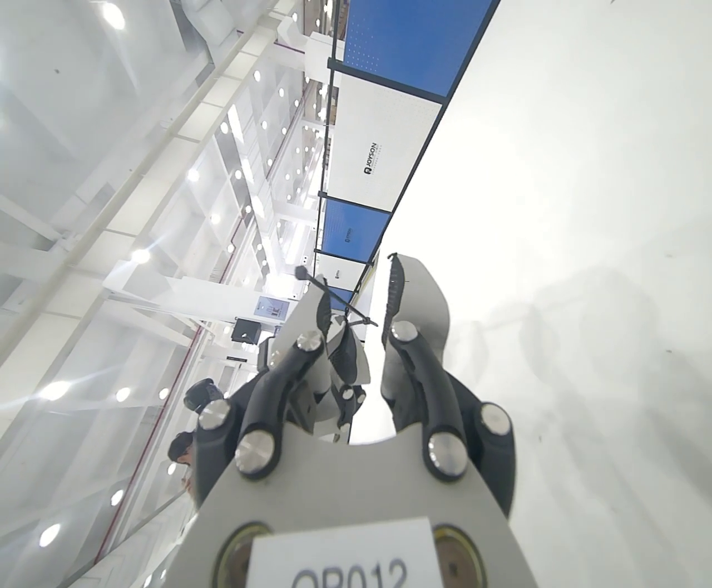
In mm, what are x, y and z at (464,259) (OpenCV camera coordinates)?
(88, -16, 237)

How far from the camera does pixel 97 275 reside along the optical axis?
125.79 inches

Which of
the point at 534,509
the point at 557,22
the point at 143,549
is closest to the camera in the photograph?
the point at 534,509

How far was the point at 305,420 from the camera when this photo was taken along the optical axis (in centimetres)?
8.3

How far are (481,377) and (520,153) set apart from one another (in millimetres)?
169

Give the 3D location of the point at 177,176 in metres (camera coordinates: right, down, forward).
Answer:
(-2.931, -1.489, 3.704)

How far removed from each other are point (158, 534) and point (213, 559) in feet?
23.200

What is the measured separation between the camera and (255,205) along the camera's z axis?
17.677 feet

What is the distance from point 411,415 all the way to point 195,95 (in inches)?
227.01

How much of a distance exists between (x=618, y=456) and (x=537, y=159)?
0.166m

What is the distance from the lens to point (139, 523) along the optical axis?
4.198 metres

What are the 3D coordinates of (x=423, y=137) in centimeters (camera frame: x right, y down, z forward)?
(45.3, -126.0, 223.5)

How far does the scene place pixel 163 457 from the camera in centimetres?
439.9

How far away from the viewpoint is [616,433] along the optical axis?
9.3 centimetres

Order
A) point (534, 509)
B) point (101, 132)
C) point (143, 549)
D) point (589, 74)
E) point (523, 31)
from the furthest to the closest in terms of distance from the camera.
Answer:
point (143, 549), point (101, 132), point (523, 31), point (589, 74), point (534, 509)

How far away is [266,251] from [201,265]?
1407 mm

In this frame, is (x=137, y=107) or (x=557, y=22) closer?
(x=557, y=22)

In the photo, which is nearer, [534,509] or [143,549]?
[534,509]

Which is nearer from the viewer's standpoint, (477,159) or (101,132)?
(477,159)

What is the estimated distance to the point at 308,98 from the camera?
5922 millimetres

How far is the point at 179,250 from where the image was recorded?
424.3 centimetres

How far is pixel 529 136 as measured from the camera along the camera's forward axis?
0.182 m

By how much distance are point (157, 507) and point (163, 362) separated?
2580 mm
